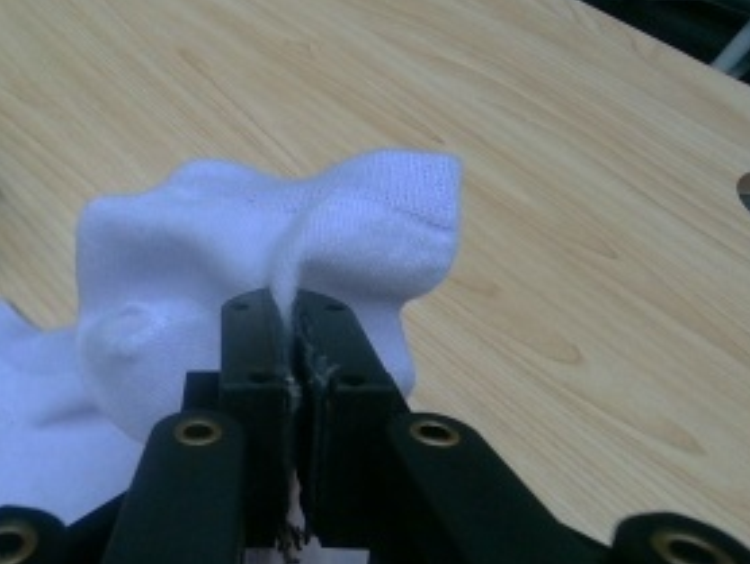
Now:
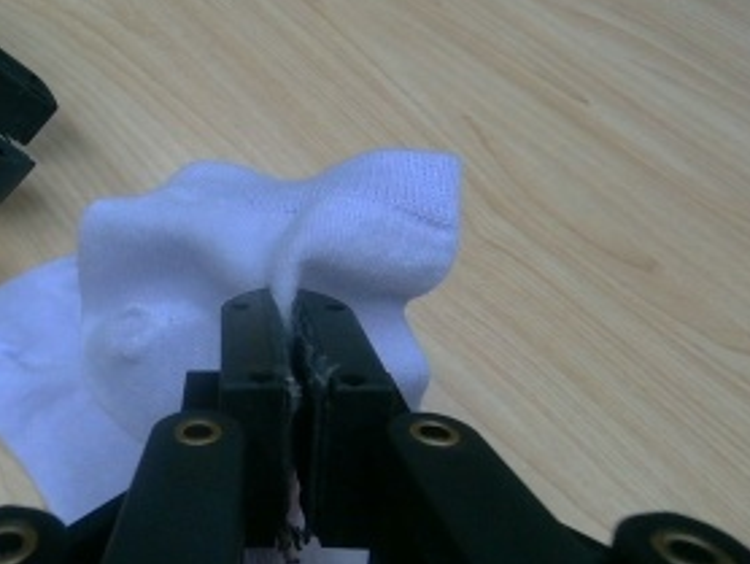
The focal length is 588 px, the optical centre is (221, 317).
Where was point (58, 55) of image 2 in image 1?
out of view
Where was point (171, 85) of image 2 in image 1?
[62, 153]
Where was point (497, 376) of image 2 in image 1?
hidden
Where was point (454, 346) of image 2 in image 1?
hidden
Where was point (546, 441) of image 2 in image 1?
hidden
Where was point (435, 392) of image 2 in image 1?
hidden
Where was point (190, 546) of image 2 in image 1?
on the gripper
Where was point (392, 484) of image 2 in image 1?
on the gripper
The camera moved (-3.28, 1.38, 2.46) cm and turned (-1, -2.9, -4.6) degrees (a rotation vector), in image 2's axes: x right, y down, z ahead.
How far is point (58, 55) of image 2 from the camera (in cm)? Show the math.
Match in image 1: out of view, so can't triangulate
Estimated depth: about 26.6 cm
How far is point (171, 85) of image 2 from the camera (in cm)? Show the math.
Match in image 1: (62, 153)
Lens distortion: small
Without the rotation = (62, 153) rotated by (1, 2.9, 4.6) degrees = (107, 133)
Parallax in x = 107 - 171 = -64 px
Pixels from centre = 107 - 221 = -114 px
Depth = (focal length * move right - pixels from centre * move ahead) / parallax = (588 * (-3.28) - (-114) * 2.46) / (-64) = (-1928.64 - (-280.44)) / (-64) = -1648.2 / (-64) = 25.8 cm
